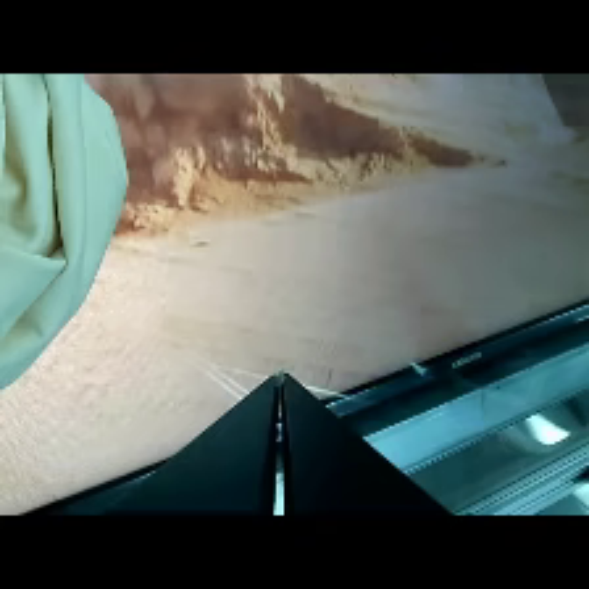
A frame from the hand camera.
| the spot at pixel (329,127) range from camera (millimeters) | 387 |
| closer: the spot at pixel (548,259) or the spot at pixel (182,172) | spot at pixel (182,172) |
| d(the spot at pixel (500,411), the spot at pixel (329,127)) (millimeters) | 257 |
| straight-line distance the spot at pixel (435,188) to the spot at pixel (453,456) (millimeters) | 199 |
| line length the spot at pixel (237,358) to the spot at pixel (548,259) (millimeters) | 269 |
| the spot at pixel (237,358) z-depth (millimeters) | 388 |
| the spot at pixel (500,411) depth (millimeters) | 486 |
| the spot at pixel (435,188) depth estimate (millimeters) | 432 |
